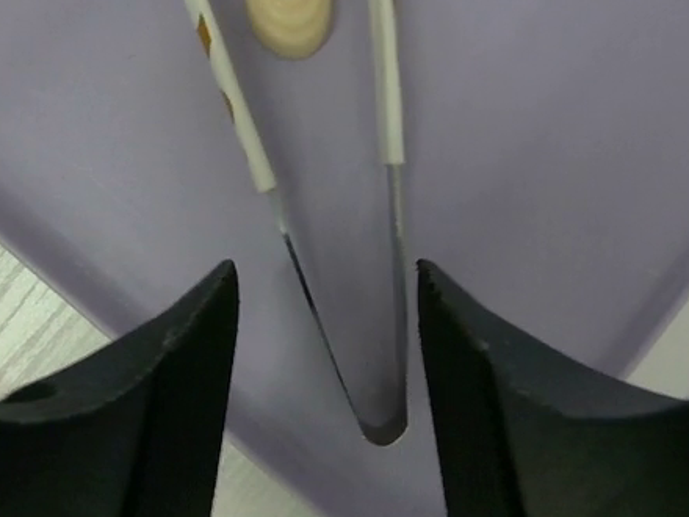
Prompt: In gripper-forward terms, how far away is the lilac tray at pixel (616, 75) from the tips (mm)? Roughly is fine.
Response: 75 millimetres

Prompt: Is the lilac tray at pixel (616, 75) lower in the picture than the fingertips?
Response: no

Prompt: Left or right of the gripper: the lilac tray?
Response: right

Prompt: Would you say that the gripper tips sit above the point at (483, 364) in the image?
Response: yes

